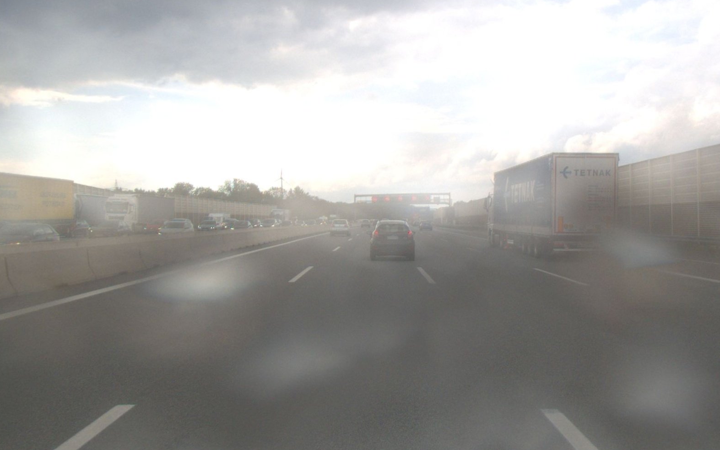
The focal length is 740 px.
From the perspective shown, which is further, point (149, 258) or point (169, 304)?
point (149, 258)

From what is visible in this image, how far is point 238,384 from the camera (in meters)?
6.93

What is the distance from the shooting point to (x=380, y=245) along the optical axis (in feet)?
85.2

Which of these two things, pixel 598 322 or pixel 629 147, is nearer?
pixel 598 322

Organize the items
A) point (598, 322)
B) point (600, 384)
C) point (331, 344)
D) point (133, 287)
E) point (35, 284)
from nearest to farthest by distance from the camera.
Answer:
point (600, 384) → point (331, 344) → point (598, 322) → point (35, 284) → point (133, 287)

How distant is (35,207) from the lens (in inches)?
1806

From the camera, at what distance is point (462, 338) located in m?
9.61

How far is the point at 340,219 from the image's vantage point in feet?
215

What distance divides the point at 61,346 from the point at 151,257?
14241 mm

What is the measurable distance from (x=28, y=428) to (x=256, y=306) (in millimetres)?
7697

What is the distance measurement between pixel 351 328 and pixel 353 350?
1816 mm

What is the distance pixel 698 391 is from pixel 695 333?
11.9 ft

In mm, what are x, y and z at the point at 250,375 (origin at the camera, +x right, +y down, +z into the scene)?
(-1074, 1411, 7337)

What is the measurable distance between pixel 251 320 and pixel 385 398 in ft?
17.3

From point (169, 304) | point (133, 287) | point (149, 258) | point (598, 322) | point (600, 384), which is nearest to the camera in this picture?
point (600, 384)

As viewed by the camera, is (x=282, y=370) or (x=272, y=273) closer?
(x=282, y=370)

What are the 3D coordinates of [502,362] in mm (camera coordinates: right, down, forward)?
(1555, 1428, 8022)

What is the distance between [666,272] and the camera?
829 inches

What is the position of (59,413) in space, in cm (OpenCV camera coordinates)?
(-235, 140, 591)

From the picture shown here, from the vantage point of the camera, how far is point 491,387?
22.0 ft

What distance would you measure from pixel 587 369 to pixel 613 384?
0.68 metres

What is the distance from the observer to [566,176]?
26864 millimetres

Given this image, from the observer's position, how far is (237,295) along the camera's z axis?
1500 cm
